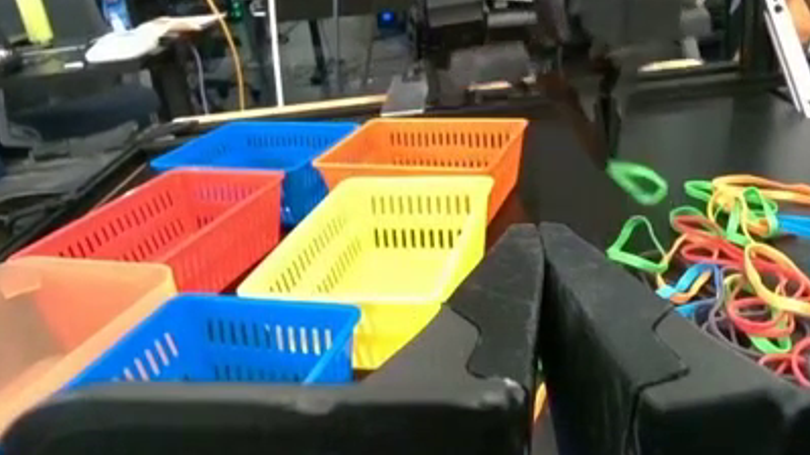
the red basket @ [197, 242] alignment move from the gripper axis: 191mm to the left and 150mm down
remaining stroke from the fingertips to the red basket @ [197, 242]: 272mm
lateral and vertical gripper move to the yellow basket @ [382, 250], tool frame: 83mm to the left and 186mm down
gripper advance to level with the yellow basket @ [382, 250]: 325mm
